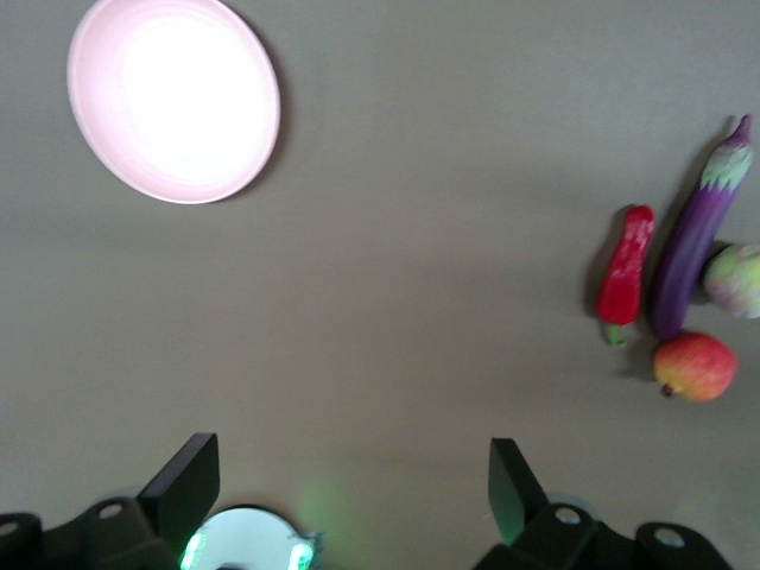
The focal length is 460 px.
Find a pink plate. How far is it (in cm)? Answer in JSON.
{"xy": [175, 94], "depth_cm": 45.5}
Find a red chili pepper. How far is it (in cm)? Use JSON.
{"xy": [619, 302], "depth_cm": 50.8}
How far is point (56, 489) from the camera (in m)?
0.655
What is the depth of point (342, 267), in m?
0.529
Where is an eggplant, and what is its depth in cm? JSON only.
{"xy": [686, 249], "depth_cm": 48.6}
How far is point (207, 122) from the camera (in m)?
0.465
